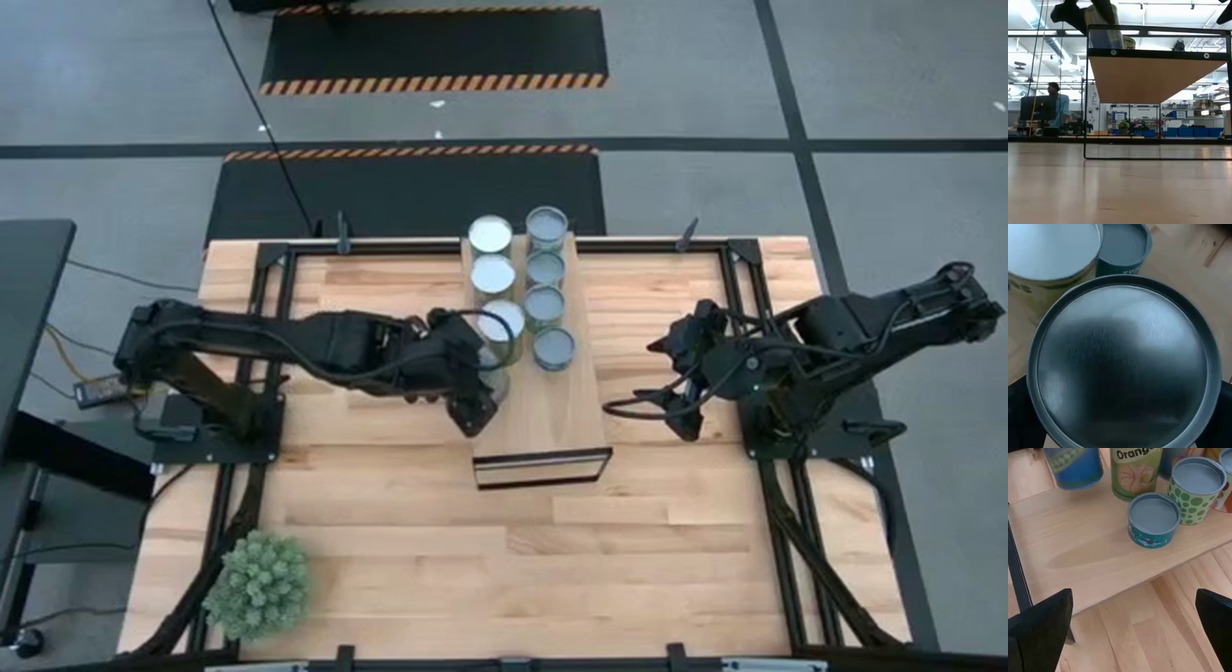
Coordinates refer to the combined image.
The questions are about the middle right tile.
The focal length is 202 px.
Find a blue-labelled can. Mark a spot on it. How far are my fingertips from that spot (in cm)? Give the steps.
Where the fingertips would meet: pixel (1118, 373), depth ≈ 11.0 cm
Blue-labelled can: pixel (1123, 360), depth ≈ 7.5 cm
Ahead = object depth − fingertip depth = 7.5 − 11.0 = -3.5 cm
Right of the fingertips ≈ -0.1 cm
Down from the fingertips ≈ -1.1 cm
Straight-line distance = √(ahead² + right² + down²) = √((-3.5)² + (-0.1)² + (-1.1)²) = 3.7 cm
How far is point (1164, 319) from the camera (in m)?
0.078
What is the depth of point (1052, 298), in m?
0.125
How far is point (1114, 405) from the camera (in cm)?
7.2
